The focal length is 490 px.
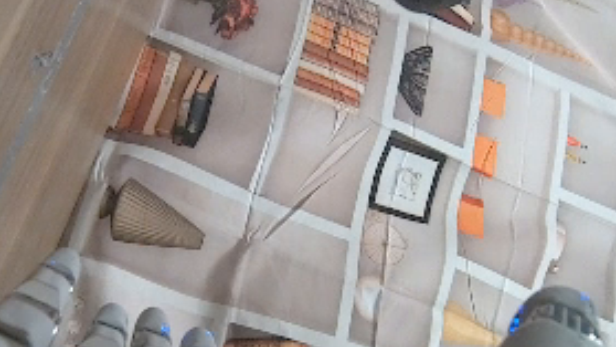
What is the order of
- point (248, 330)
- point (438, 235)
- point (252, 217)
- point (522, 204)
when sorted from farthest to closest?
point (522, 204), point (438, 235), point (252, 217), point (248, 330)

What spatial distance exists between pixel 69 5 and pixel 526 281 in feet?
2.31

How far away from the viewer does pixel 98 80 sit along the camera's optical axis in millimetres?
476

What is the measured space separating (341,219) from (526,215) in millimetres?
305

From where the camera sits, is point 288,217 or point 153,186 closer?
point 153,186

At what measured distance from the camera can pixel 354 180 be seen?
2.397 ft

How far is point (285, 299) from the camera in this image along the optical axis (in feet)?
2.04

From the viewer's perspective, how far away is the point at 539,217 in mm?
830

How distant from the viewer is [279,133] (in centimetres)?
70.4

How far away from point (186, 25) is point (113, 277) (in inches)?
13.55

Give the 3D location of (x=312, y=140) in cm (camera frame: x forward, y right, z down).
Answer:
(72.1, 0.0, -3.9)

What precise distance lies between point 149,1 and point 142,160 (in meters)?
0.17

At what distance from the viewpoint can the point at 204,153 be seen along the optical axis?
645 mm

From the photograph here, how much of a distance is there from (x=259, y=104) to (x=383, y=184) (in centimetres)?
20.6

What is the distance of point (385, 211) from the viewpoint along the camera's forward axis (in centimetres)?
73.8

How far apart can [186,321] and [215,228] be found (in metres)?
0.12

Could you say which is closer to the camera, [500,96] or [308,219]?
[308,219]

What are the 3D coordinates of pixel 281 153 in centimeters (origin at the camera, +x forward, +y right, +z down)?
(69.7, -4.1, -2.2)

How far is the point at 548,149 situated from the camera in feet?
2.89

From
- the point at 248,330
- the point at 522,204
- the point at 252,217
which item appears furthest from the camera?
the point at 522,204

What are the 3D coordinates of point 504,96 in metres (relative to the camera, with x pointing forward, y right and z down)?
(0.881, 0.297, -0.101)

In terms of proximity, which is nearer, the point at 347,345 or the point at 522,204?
the point at 347,345

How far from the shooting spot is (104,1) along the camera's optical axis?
1.355 ft
